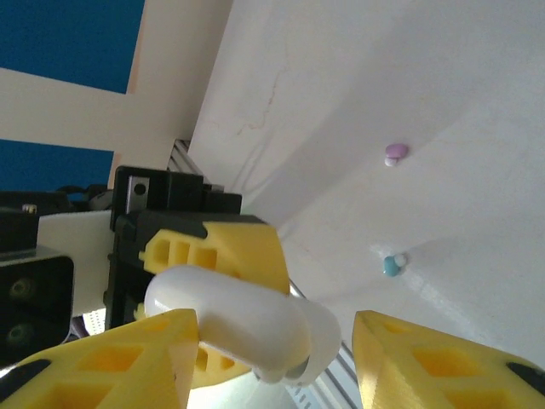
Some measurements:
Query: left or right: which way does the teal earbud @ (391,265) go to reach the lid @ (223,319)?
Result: Left
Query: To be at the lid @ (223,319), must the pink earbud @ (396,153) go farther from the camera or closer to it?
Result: Closer
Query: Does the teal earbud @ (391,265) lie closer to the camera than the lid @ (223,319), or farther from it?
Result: Farther
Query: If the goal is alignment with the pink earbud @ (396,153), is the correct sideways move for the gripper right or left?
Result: Right
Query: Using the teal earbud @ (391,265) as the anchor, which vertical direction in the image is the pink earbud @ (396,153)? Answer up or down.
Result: Up
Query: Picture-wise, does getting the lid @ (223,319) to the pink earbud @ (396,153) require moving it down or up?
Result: Up
